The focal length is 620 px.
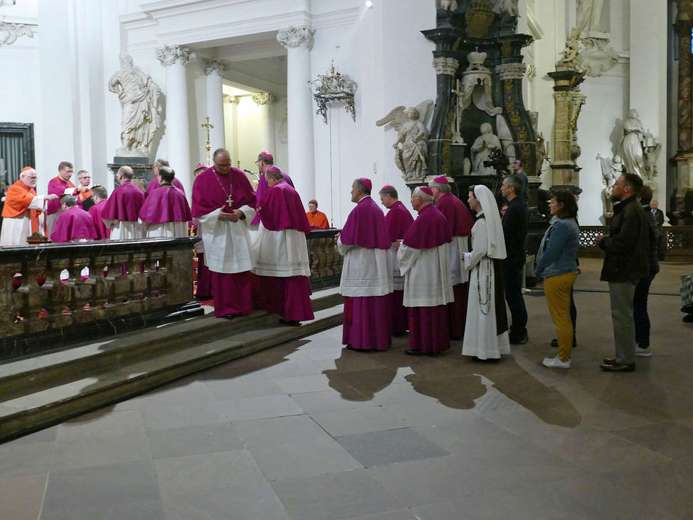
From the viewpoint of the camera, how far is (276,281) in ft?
23.9

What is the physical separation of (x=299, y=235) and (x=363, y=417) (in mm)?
3128

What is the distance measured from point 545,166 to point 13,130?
49.9ft

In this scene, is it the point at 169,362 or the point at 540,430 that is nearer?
the point at 540,430

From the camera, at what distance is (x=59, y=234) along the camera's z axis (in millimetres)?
7772

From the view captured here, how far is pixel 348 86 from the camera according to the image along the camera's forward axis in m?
14.4

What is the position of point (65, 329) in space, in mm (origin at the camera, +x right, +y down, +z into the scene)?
(-2370, 589, 5247)

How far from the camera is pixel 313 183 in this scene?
15.1 meters

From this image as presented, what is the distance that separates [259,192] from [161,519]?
5.30m

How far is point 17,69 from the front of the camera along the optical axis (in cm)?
1671

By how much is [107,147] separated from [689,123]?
16991mm

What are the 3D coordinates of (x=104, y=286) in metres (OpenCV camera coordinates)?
(-2.20, 0.24, 5.67)

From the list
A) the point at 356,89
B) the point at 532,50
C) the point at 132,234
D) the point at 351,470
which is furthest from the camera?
the point at 532,50

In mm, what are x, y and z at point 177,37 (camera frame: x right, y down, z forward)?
(-4370, -5748, 16081)

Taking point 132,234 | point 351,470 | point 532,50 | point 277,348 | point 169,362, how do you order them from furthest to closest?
1. point 532,50
2. point 132,234
3. point 277,348
4. point 169,362
5. point 351,470

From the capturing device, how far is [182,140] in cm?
1638

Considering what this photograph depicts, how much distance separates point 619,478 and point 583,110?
63.0 feet

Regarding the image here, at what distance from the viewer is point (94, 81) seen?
1686 cm

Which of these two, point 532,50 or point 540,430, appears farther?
point 532,50

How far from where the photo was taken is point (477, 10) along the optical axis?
40.6 ft

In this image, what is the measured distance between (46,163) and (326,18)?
8.33 meters

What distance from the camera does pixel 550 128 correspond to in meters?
19.7

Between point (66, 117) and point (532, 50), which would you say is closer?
point (66, 117)
